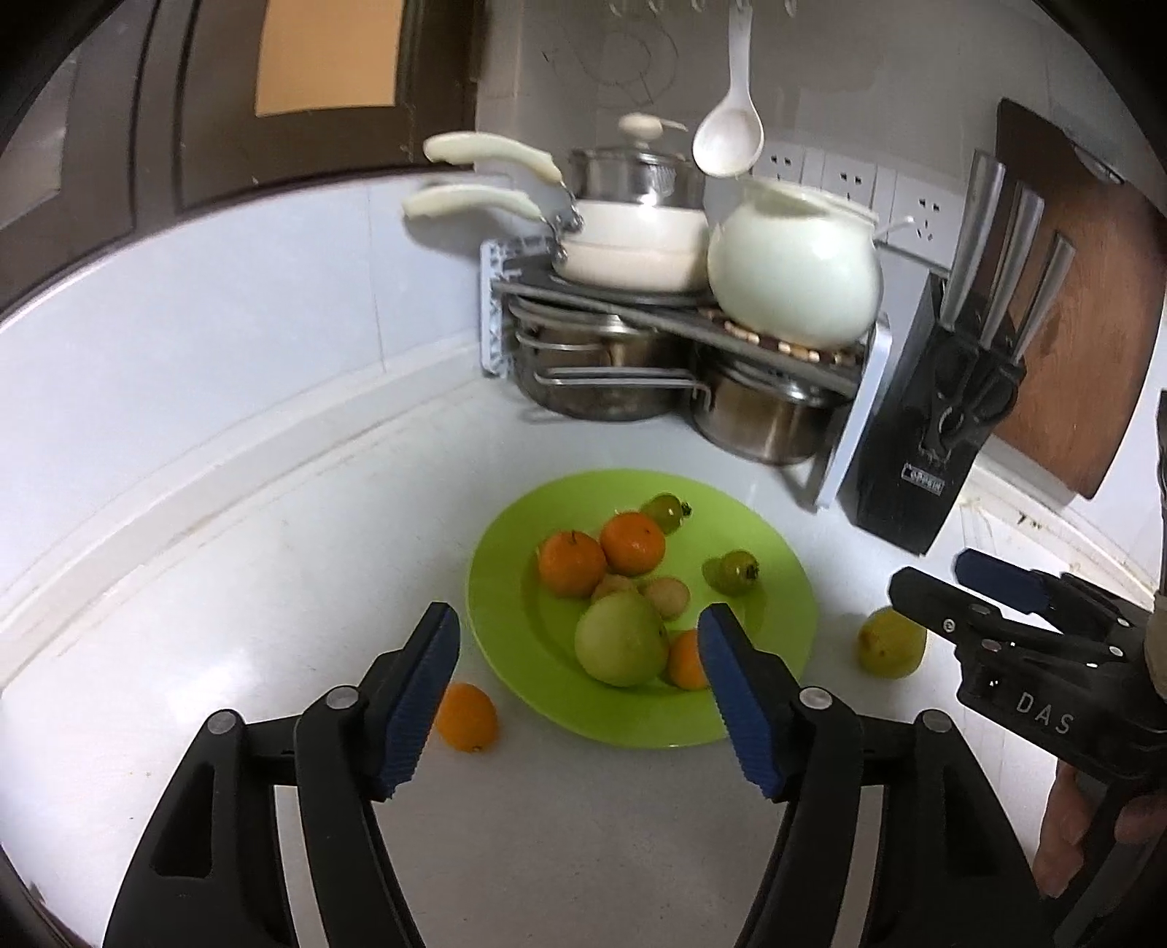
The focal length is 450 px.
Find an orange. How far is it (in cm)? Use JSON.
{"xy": [573, 564], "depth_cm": 25.9}
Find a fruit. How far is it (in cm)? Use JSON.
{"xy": [621, 639], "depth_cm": 20.7}
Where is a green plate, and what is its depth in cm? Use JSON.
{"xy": [524, 630], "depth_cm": 24.4}
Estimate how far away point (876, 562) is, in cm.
31.7
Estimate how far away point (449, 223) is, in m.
0.40
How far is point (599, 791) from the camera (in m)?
0.18
